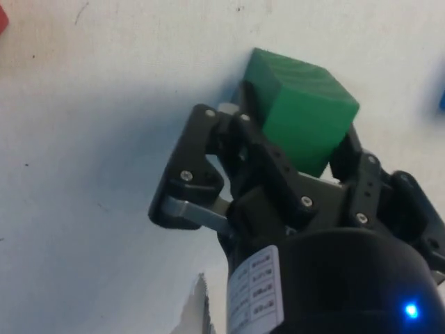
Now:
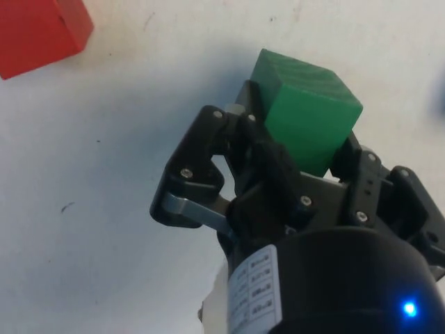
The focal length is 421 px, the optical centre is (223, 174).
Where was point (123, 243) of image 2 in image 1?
[70, 278]
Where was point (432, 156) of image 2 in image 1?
[421, 163]
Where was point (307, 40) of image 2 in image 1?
[282, 34]
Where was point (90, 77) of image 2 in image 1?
[10, 86]
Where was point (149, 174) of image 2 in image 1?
[96, 199]
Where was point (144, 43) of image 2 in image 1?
[78, 41]
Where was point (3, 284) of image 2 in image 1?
out of view
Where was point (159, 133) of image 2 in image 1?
[106, 150]
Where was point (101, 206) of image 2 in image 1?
[39, 239]
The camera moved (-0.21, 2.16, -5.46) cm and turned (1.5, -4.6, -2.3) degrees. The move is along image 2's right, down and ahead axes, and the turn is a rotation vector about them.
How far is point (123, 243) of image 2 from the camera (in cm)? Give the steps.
In image 1: (70, 278)
Lens distortion: small
Corrected for the turn = (70, 278) rotated by (-1.5, 4.6, 2.3) degrees = (102, 281)
Parallax in y = 281 - 243 = 38 px
Pixels from centre = 281 - 174 = 107 px
Depth = (focal length * move down - pixels from centre * move ahead) / parallax = (421 * 2.16 - 107 * (-5.46)) / 38 = (909.36 - (-584.22)) / 38 = 1493.58 / 38 = 39.3 cm
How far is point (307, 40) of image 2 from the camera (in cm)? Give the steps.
In image 1: (282, 34)
Lens distortion: small
Corrected for the turn = (282, 34) rotated by (-1.5, 4.6, 2.3) degrees = (322, 47)
Parallax in x = 322 - 307 = 15 px
Pixels from centre = 322 - 223 = 99 px
Depth = (focal length * move right - pixels from centre * move ahead) / parallax = (421 * (-0.21) - 99 * (-5.46)) / 15 = (-88.41 - (-540.54)) / 15 = 452.13 / 15 = 30.1 cm
